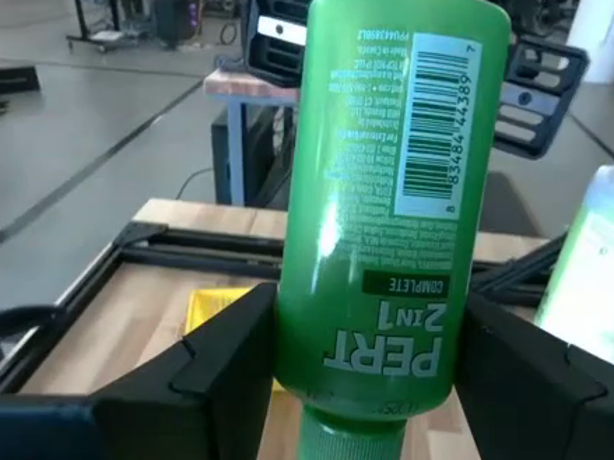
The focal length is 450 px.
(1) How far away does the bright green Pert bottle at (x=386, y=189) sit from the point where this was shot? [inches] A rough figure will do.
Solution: Approx. 3 in.
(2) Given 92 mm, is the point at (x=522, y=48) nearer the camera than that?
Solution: No.
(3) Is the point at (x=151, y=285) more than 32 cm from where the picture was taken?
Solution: Yes.
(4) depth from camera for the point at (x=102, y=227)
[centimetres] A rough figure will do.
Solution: Approx. 228 cm.
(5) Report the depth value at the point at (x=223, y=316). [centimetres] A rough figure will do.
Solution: Approx. 9 cm.
